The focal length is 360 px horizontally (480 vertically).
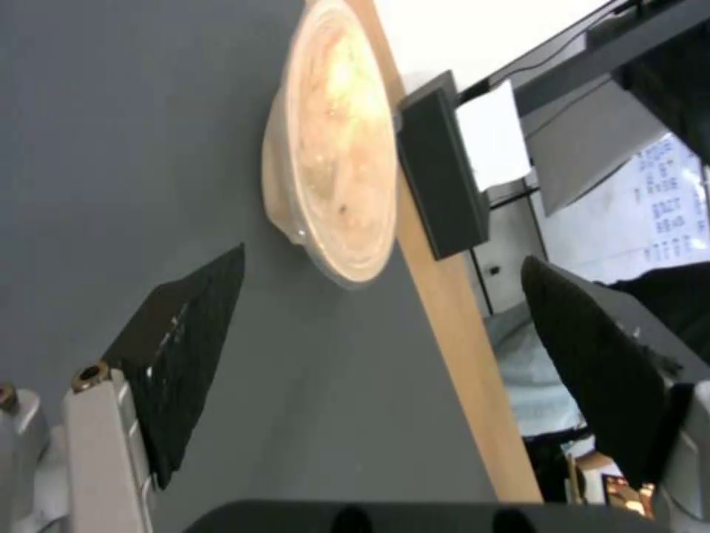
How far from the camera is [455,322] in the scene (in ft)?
2.04

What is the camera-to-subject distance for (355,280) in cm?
25.6

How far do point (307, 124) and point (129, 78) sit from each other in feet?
0.48

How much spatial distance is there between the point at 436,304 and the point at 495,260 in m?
2.46

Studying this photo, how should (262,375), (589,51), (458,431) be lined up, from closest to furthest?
(262,375) < (458,431) < (589,51)

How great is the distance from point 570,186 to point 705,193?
4.246 feet

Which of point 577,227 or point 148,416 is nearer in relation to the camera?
point 148,416

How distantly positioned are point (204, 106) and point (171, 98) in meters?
0.03

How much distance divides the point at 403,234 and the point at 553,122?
1490mm

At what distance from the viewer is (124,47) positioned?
0.22 metres

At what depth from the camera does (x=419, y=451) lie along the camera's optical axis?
416mm

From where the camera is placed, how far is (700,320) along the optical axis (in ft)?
3.36

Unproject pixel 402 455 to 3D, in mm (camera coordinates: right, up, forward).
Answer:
(53, -150, 385)

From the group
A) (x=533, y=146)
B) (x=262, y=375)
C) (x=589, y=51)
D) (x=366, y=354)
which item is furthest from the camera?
(x=533, y=146)

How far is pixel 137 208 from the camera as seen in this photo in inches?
8.07

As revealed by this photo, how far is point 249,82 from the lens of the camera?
0.30m

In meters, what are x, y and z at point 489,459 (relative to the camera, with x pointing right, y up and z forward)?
(0.233, -0.244, 0.611)

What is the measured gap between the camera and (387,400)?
0.38 meters

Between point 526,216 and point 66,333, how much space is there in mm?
2832

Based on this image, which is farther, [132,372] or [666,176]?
[666,176]

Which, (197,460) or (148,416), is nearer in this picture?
(148,416)

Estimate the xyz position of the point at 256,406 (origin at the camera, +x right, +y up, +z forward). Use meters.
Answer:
(-0.066, -0.070, 0.245)

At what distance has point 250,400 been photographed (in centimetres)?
24.1
